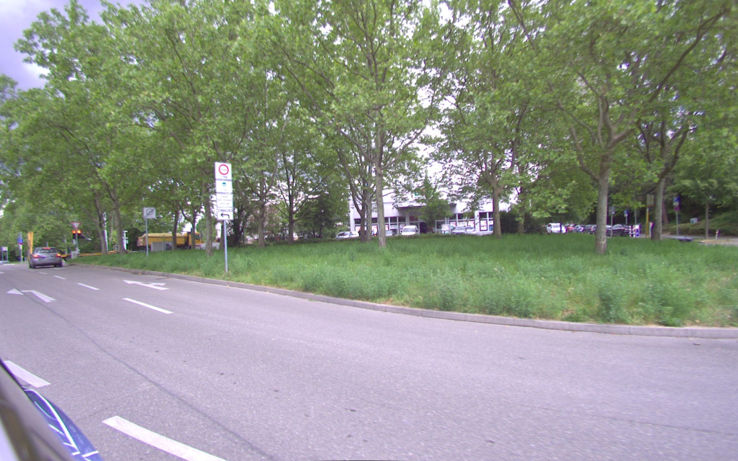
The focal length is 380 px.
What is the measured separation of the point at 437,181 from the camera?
36.2 meters

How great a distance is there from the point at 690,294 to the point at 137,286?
558 inches

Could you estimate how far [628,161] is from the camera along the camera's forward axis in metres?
13.8

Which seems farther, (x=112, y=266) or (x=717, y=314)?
(x=112, y=266)

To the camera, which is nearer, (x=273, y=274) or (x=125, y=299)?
(x=125, y=299)

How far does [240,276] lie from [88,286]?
5188 millimetres

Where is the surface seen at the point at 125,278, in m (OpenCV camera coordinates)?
(-9.82, 1.97, 15.83)

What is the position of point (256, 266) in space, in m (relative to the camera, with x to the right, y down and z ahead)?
(-3.53, 1.19, 12.70)

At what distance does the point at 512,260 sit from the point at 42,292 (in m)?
14.8

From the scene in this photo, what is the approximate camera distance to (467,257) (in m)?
12.5

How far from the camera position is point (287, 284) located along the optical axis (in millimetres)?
10133

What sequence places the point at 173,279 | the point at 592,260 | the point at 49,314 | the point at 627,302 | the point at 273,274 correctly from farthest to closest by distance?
the point at 173,279, the point at 592,260, the point at 273,274, the point at 49,314, the point at 627,302

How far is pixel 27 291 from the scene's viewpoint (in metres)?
11.7

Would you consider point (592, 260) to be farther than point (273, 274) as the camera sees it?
Yes

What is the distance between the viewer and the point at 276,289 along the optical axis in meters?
9.94

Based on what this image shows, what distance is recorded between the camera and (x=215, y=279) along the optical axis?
12.9m

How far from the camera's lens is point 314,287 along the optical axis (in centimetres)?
908

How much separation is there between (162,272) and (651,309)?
1633 cm

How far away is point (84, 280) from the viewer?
15235 mm

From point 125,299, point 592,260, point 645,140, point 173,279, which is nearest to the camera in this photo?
point 125,299

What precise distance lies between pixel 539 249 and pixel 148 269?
57.1ft

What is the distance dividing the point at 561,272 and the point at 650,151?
67.8 ft

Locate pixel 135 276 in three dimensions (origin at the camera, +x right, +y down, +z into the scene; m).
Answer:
(-10.13, 2.02, 17.09)
